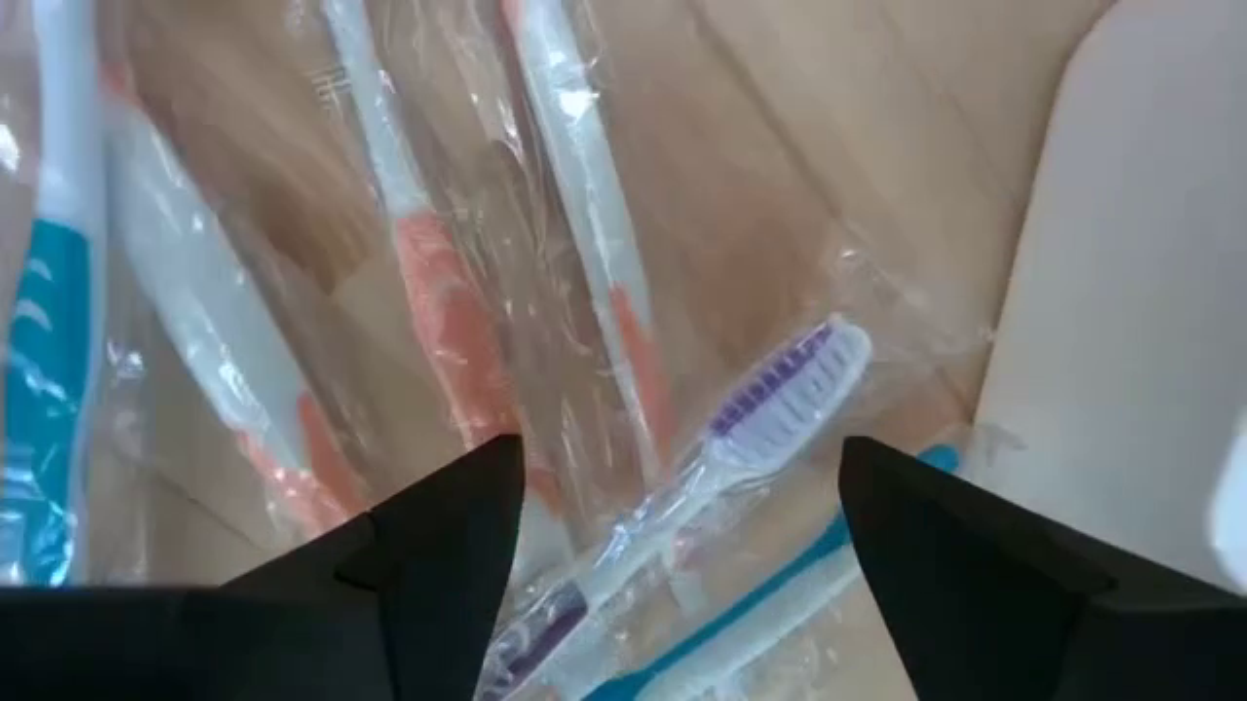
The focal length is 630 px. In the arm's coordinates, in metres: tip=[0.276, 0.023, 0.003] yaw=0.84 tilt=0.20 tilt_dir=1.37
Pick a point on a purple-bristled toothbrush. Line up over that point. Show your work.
Purple-bristled toothbrush: at (768, 413)
Spot straight below the gripper: (666, 432)
Error right in the image ≈ 0.015 m
Error up in the image ≈ 0.007 m
Image right, in the arm's axes = (cos(yaw), sin(yaw)) = (cos(0.84), sin(0.84)) = (0.667, 0.745)
Image up, in the arm's axes = (-sin(yaw), cos(yaw)) = (-0.745, 0.667)
Move = error right × image right + error up × image up = 0.015 × (0.667, 0.745) + 0.007 × (-0.745, 0.667) = (0.005, 0.016) m
Target = tip + move = (0.276, 0.023) + (0.005, 0.016) = (0.281, 0.039) m
Distance to move = √(0.005² + 0.016²) = 0.017 m
Lined up to begin with (within 0.02 m)? 0.017 < 0.02, so yes
